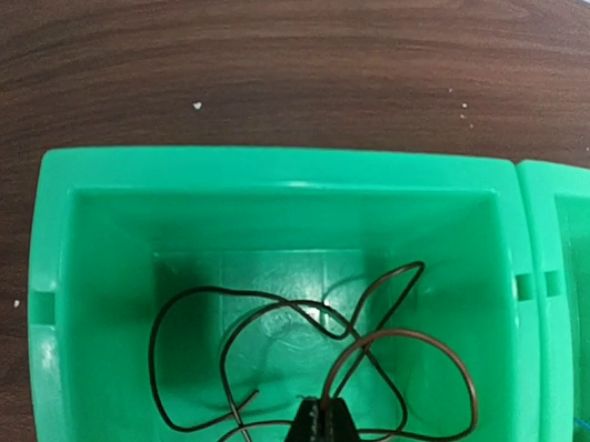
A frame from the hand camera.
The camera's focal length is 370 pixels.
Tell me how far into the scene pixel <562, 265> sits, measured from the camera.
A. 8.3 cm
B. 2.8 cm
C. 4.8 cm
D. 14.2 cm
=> A
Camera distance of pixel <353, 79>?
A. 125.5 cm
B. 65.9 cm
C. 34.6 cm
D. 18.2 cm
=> D
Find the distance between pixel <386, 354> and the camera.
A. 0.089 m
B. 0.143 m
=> B
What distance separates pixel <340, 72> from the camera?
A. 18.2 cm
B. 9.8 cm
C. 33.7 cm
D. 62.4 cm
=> A
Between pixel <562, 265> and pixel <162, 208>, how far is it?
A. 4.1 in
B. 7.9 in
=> A
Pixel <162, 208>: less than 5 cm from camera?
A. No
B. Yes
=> A
